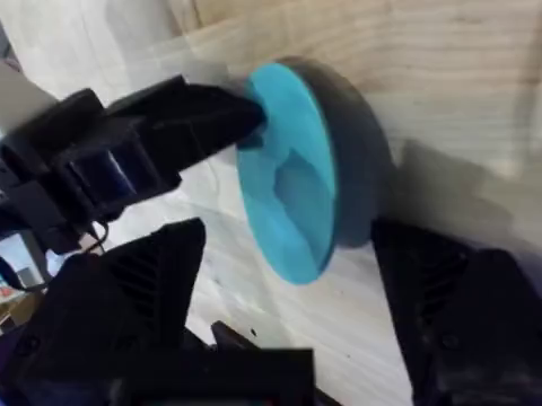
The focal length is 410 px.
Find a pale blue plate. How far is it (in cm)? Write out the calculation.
Location: (286, 157)
Endpoints: (277, 63), (298, 283)
Apparent span = sqrt((298 - 277)^2 + (283 - 63)^2) = 221 px
Real span ≈ 11.4 cm
Distance from the camera = focal length * real span / apparent span = 410 * 11.4 / 221 = 21.1 cm
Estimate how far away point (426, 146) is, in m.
0.169
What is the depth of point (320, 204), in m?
0.200
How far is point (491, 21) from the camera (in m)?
0.131
